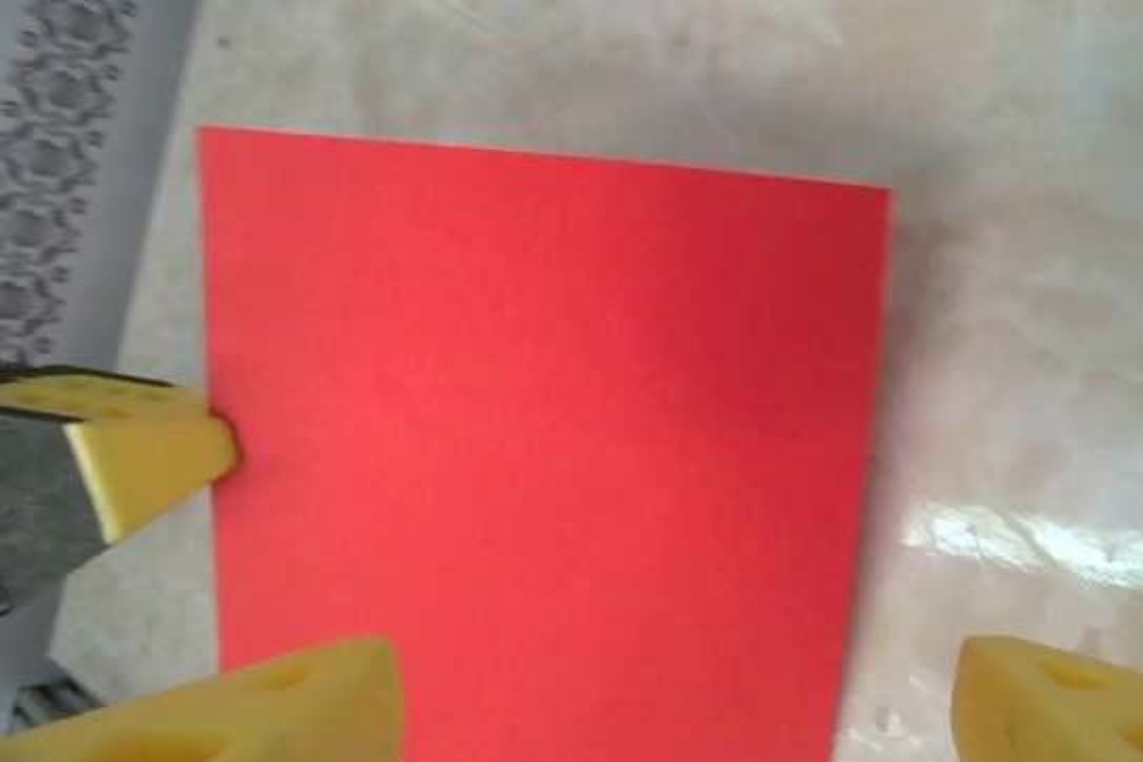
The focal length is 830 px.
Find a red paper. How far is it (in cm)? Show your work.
Position in the image: (544, 400)
Opposite edges: (243, 463), (856, 523)
Apparent span = √((856 - 243)² + (523 - 463)²) = 616 px
Actual span ≈ 17.6 cm
Distance from the camera = focal length · actual span / apparent span = 830 · 17.6 / 616 = 23.7 cm
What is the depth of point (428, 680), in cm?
24.6
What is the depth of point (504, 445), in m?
0.224
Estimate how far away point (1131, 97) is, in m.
0.218
